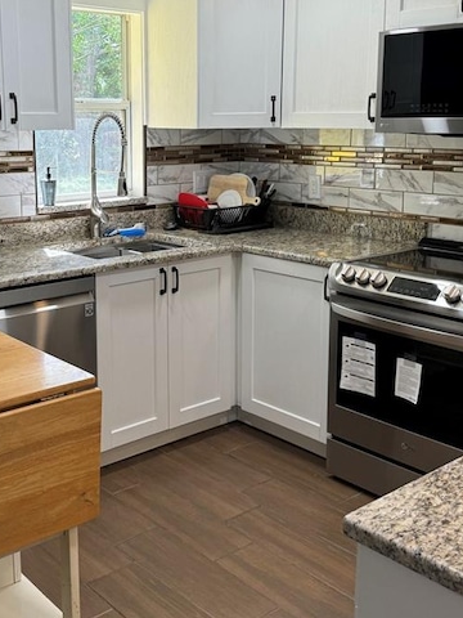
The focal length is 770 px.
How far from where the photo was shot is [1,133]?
11.4 feet

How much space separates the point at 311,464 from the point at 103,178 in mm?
1810

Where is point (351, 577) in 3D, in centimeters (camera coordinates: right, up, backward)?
(40, -89, -270)

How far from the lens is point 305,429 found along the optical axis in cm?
355

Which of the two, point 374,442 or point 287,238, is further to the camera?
point 287,238

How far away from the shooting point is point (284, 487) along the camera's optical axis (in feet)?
10.8

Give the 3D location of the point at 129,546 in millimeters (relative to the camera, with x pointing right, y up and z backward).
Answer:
(-373, -853, -2829)

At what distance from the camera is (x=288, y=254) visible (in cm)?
342

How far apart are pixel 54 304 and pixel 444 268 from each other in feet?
5.20

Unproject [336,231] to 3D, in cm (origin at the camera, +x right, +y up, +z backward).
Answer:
(53, 40, -399)

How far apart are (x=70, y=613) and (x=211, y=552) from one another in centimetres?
76

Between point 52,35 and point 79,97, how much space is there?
0.64 m

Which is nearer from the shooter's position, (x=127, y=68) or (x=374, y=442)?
(x=374, y=442)

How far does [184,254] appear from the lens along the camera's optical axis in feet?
11.3

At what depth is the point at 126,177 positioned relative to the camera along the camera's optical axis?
4149 millimetres

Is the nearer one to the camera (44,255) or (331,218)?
(44,255)

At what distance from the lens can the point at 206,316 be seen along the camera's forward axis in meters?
3.63

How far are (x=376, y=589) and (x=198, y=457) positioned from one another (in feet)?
7.89

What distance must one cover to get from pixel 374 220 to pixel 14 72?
1.84 meters

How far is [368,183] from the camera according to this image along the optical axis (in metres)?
3.83

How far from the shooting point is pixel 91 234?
3833 millimetres
